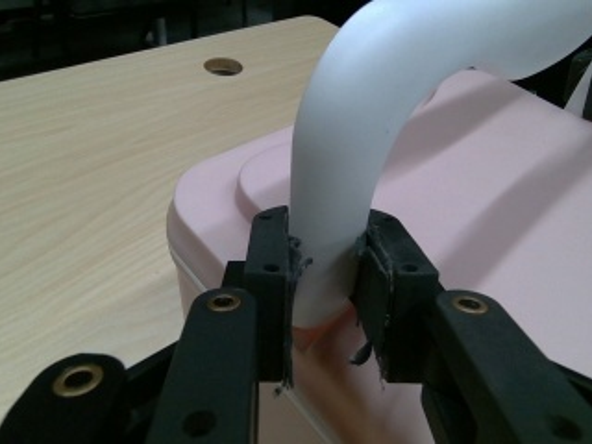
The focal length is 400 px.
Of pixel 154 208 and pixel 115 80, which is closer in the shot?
pixel 154 208

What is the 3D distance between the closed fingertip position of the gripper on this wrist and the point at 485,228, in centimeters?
6.9

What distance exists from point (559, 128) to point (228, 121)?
312mm

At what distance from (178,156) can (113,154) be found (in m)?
0.058

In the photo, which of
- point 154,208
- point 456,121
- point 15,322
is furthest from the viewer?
point 154,208

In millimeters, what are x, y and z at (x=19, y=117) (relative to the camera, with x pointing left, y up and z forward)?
(271, 102, 385)

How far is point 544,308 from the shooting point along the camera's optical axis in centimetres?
11.4

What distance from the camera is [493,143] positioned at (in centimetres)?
18.9

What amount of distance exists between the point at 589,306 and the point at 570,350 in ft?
0.074

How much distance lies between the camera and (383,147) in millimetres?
81

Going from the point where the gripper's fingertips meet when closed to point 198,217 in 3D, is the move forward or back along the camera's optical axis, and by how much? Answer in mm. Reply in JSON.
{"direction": "forward", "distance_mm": 19}

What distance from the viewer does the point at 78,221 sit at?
308 mm

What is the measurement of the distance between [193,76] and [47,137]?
0.607 feet

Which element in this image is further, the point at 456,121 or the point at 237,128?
the point at 237,128

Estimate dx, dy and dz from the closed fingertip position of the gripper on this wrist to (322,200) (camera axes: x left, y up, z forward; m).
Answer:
(0.002, 0.012, -0.031)

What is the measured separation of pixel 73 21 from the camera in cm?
107.5

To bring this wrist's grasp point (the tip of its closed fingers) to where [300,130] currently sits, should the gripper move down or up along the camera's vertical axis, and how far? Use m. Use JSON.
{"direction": "up", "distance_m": 0.026}

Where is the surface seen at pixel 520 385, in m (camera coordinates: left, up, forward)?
(-0.030, -0.022, 0.053)

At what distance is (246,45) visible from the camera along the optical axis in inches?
22.25

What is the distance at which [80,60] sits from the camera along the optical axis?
1.628 m

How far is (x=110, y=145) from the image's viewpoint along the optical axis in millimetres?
375

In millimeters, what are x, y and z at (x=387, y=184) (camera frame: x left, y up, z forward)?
(-38, 16, 166)

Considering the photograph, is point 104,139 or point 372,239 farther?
point 104,139

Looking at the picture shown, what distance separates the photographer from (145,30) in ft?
5.714

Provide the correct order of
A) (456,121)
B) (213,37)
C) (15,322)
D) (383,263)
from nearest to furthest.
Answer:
1. (383,263)
2. (456,121)
3. (15,322)
4. (213,37)

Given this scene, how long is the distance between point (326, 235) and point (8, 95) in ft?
1.516

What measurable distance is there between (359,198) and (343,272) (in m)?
0.019
